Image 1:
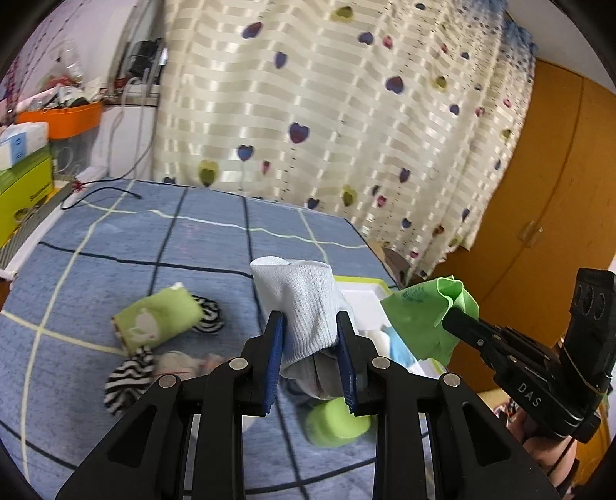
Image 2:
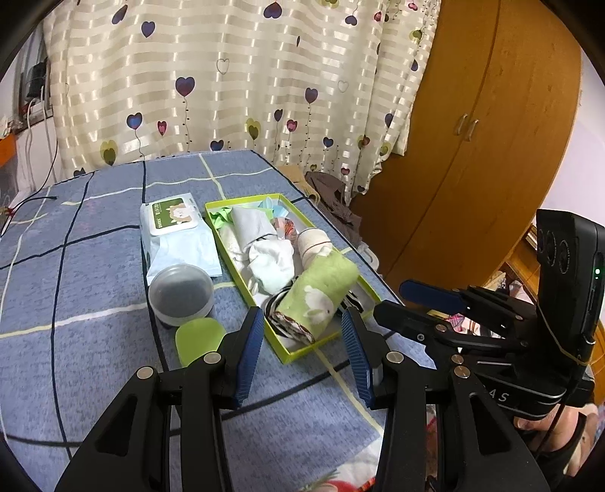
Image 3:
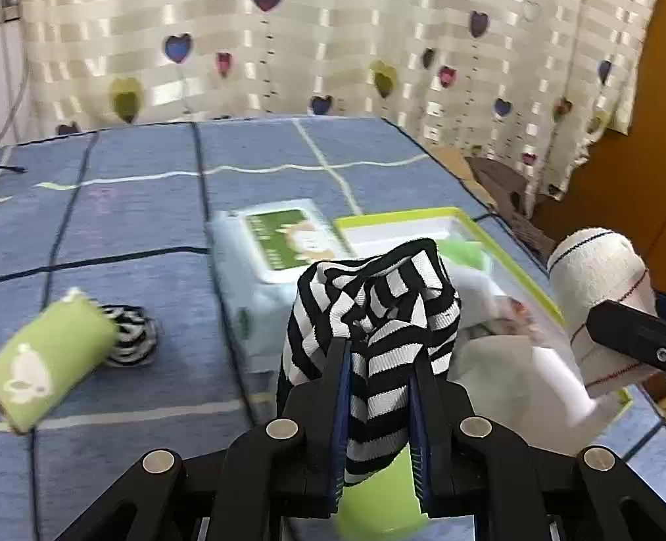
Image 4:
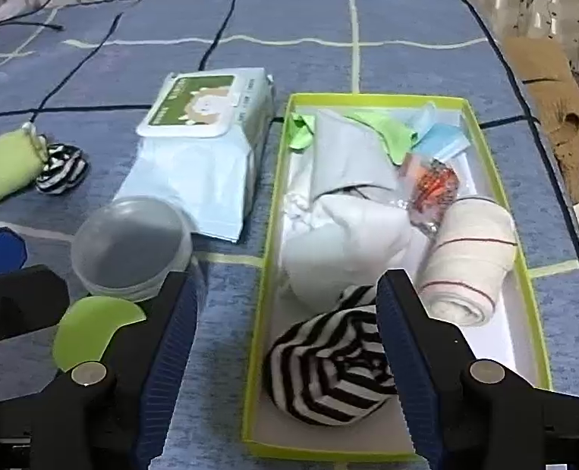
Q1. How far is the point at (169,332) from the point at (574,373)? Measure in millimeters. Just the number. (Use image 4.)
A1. 246

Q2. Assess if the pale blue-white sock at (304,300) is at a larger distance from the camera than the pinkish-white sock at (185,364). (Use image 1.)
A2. no

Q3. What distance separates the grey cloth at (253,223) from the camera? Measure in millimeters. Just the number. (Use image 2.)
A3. 304

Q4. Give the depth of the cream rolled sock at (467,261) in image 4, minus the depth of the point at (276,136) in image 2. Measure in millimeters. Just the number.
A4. -495

